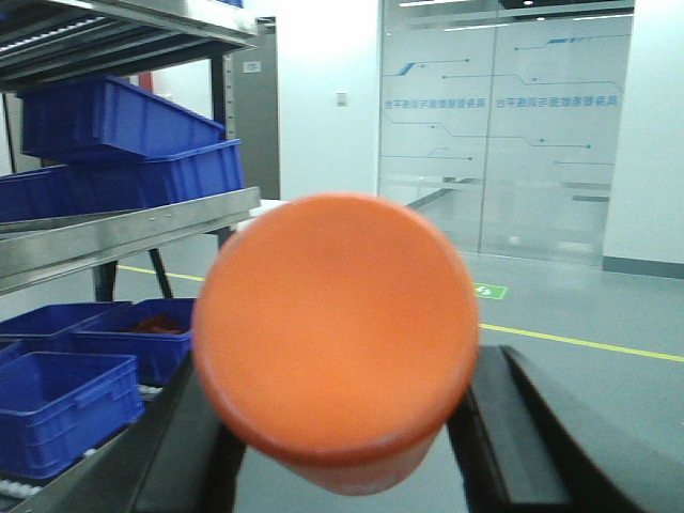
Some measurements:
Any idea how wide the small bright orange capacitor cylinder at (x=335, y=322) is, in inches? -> 1.7 inches.
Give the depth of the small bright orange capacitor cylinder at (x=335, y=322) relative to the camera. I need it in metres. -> 0.080 metres.
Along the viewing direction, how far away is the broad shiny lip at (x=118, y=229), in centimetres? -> 102.6 centimetres.
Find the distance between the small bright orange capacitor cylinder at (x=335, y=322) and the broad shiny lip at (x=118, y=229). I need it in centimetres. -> 103.9 centimetres.
